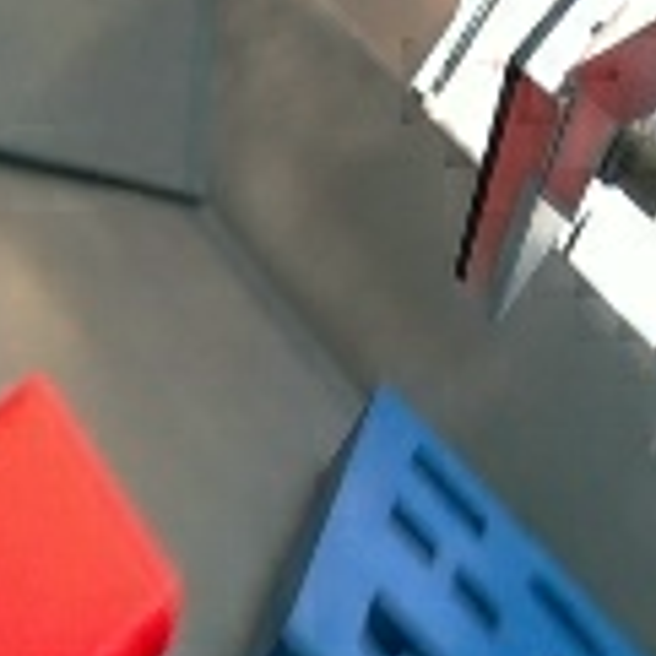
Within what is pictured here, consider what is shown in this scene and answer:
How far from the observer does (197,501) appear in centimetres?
36.7

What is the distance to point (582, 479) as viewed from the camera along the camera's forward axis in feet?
1.831

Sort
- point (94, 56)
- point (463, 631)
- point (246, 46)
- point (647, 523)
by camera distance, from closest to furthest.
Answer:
point (463, 631), point (94, 56), point (647, 523), point (246, 46)

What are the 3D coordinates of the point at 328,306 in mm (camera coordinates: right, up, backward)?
(-1, 12, -606)

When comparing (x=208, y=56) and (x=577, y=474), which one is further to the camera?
(x=208, y=56)

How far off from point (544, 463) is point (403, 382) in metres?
0.098

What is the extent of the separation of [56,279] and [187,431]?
0.085m

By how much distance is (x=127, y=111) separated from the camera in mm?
543

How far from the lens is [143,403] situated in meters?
0.387

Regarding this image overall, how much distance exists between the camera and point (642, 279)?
2393 mm

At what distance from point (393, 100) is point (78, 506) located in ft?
1.567

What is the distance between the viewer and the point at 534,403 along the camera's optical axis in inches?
22.39

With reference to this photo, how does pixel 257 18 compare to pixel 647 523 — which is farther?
pixel 257 18

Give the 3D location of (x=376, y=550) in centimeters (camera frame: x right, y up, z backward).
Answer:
(1.8, -6.2, -32.8)

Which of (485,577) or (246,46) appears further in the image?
(246,46)

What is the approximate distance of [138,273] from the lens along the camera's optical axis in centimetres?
47.5

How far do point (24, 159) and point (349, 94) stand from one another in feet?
0.833

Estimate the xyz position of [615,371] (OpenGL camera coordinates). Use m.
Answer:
(0.182, -0.019, -0.560)

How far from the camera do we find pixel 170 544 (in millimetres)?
332

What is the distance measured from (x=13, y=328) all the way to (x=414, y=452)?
0.202 m

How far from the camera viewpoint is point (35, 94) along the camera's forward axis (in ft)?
1.510

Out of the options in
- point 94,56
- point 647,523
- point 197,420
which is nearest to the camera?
point 197,420

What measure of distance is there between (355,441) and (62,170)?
223 mm
